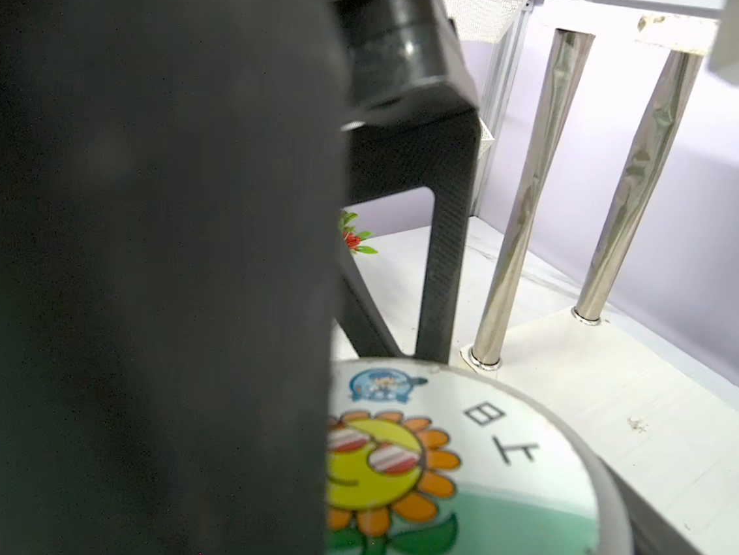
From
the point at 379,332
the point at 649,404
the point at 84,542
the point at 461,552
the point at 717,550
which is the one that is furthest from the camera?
the point at 649,404

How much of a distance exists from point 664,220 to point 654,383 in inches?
10.77

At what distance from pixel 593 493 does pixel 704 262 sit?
0.64m

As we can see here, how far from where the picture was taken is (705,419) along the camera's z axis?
398 millimetres

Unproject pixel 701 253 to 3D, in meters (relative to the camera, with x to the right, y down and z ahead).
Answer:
(0.431, -0.031, 0.570)

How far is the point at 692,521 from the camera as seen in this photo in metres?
0.32

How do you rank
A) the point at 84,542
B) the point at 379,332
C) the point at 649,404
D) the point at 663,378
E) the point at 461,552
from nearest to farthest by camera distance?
the point at 84,542, the point at 461,552, the point at 379,332, the point at 649,404, the point at 663,378

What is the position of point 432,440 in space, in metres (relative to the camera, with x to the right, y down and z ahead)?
(0.012, 0.028, 0.086)

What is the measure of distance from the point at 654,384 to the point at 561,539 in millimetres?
436

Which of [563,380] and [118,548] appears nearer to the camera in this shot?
[118,548]

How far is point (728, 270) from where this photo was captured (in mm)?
551

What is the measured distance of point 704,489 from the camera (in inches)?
13.46

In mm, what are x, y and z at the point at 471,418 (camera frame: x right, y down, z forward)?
(21, 26, 93)

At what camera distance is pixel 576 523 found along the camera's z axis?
0.225 ft

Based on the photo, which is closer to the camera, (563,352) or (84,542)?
(84,542)

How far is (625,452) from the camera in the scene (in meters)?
0.36

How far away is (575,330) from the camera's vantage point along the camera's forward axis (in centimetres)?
47.5

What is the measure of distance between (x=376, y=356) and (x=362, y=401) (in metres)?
0.03

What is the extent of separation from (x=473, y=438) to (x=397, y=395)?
2.0 cm

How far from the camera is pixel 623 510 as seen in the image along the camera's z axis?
7.6 cm

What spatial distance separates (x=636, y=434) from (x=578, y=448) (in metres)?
0.35

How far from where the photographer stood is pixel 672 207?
0.58m

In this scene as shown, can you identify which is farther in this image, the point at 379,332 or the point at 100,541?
the point at 379,332
